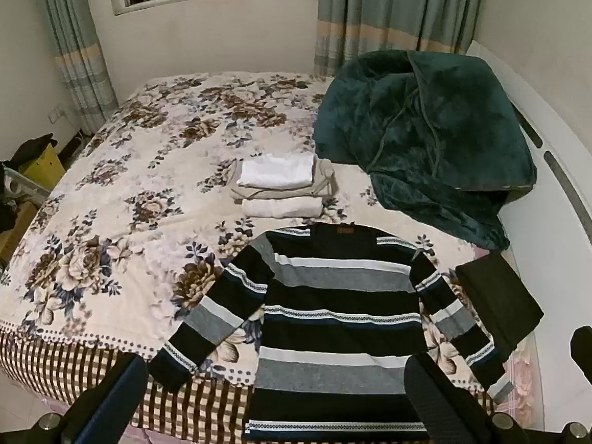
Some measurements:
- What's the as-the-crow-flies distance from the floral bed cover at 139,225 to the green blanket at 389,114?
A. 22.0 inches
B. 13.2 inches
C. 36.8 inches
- C
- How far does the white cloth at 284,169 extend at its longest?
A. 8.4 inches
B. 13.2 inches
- A
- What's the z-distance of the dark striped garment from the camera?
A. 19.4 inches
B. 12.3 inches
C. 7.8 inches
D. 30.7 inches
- D
